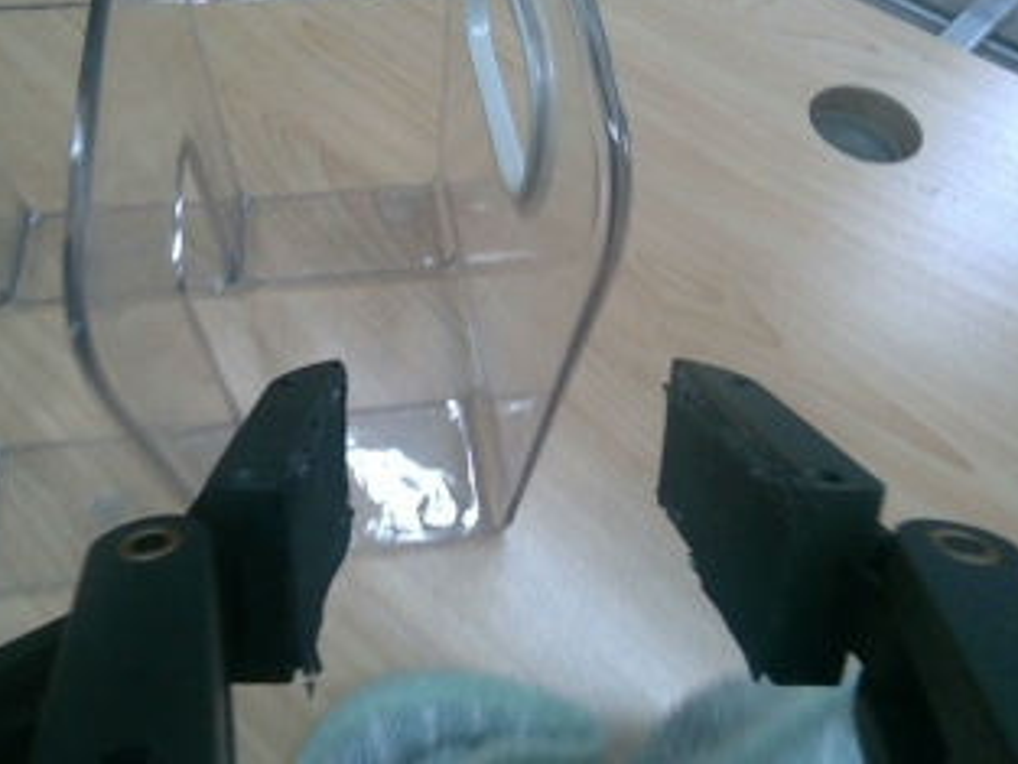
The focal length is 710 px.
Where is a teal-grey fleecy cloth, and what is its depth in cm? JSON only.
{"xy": [434, 716], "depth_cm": 17.6}
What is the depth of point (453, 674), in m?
0.190
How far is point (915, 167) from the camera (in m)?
0.300
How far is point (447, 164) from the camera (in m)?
0.288
